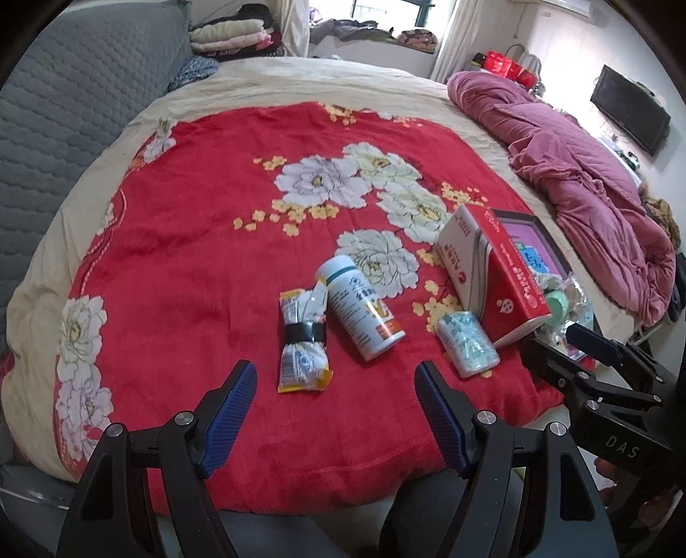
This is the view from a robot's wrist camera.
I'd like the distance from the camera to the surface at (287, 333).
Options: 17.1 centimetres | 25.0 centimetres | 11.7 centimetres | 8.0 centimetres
25.0 centimetres

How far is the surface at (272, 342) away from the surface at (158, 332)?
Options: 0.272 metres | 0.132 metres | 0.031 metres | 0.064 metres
0.132 metres

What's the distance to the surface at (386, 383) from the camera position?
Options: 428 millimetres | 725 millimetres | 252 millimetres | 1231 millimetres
252 millimetres

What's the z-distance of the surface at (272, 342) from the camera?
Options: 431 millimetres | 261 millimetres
261 millimetres

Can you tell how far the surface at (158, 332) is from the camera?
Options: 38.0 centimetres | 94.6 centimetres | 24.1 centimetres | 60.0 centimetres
24.1 centimetres

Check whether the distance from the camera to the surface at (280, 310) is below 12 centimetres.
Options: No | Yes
No

